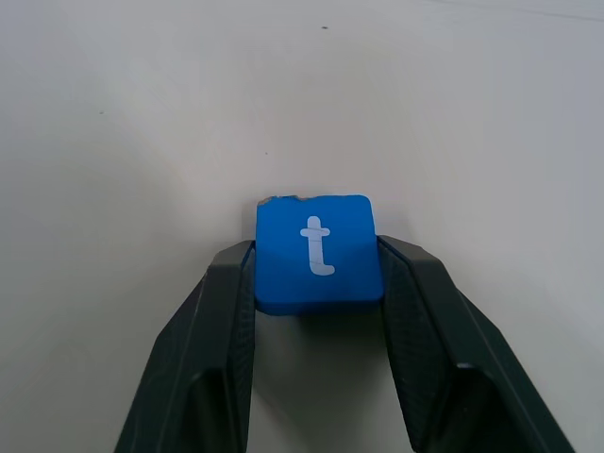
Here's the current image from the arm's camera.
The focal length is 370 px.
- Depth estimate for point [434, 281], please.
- 0.071 m
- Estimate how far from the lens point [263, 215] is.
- 0.100 m
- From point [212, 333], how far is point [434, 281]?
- 0.042 m
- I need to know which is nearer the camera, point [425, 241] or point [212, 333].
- Point [212, 333]
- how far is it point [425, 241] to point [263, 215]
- 0.048 m
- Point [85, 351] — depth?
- 0.088 m
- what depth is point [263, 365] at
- 0.092 m
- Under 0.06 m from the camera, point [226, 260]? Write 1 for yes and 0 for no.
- 0
